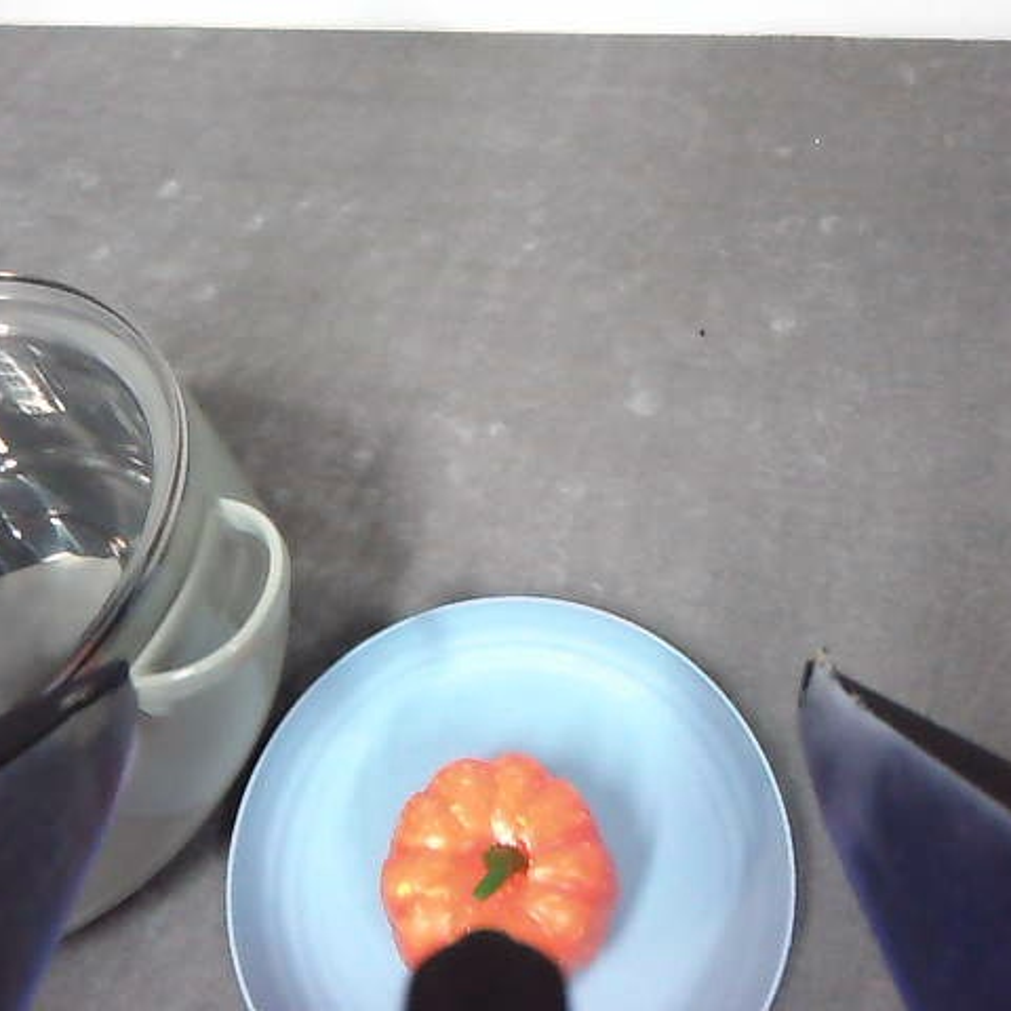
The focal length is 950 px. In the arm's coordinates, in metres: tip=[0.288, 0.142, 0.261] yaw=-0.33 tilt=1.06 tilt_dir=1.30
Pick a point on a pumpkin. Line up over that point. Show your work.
Pumpkin: at (498, 854)
Where the gripper would land: below the image
Gap right in the image ≈ -0.010 m
Gap up in the image ≈ 0.040 m
Image right, in the arm's axes = (cos(yaw), sin(yaw)) = (cos(-0.33), sin(-0.33)) = (0.946, -0.324)
Image up, in the arm's axes = (-sin(yaw), cos(yaw)) = (0.324, 0.946)
Move = gap right × image right + gap up × image up = -0.010 × (0.946, -0.324) + 0.040 × (0.324, 0.946) = (0.004, 0.041) m
New position = tip + move = (0.288, 0.142) + (0.004, 0.041) = (0.292, 0.183) m
Length of the move = √(0.004² + 0.041²) = 0.041 m
Lined up already (within 0.02 m)? 0.041 ≥ 0.02, so no
